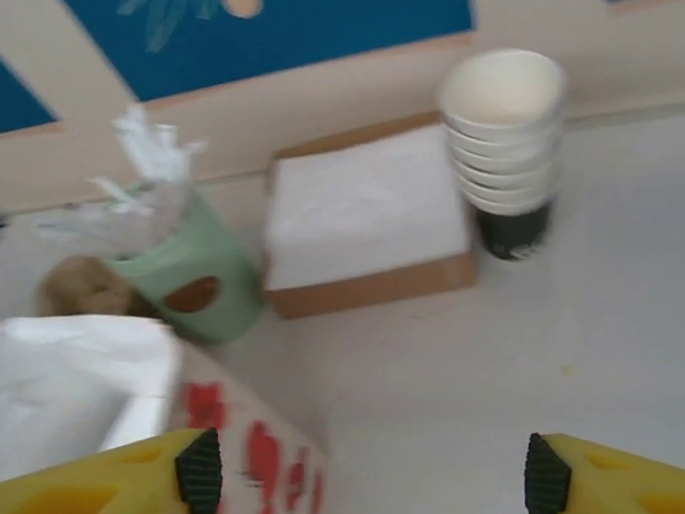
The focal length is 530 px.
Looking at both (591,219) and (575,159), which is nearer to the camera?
(591,219)

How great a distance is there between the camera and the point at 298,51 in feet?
1.942

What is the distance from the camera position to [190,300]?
0.511 meters

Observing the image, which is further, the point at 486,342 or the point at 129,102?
the point at 129,102

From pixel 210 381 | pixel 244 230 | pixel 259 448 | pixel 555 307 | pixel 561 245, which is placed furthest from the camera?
pixel 244 230

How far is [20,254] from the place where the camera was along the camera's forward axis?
0.788m

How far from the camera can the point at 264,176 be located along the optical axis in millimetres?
725

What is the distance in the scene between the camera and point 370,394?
48.5 centimetres

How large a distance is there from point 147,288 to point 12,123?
40.9 cm

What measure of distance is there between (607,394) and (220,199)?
0.521m

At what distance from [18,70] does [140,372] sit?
1.678ft

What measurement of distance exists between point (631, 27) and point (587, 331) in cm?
31.7

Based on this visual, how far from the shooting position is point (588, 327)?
1.493 ft

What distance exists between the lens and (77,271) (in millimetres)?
578

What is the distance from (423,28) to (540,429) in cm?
40.9

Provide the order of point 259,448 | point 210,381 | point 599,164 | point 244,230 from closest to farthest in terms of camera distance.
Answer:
point 210,381 < point 259,448 < point 599,164 < point 244,230

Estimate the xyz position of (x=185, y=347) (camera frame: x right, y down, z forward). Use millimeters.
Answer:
(-79, 46, 269)

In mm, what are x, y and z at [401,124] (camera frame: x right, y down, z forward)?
(70, -155, 621)

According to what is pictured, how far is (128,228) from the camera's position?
0.418 metres

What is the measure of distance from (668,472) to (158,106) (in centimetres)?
70.1

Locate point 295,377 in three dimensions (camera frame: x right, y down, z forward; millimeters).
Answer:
(-46, 119, 521)

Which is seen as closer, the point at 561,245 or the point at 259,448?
the point at 259,448

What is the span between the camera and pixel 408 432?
45.3 centimetres
